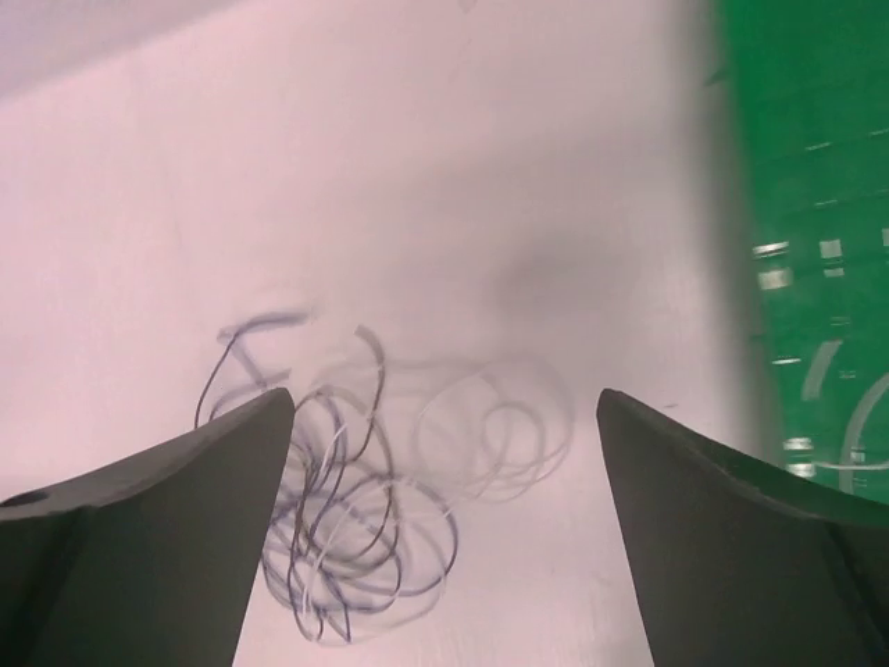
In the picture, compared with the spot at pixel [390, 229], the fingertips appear lower.
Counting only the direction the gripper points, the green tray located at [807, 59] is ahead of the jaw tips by 0.178 meters.
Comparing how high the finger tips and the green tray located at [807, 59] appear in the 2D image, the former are lower.
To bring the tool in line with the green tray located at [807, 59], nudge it right.
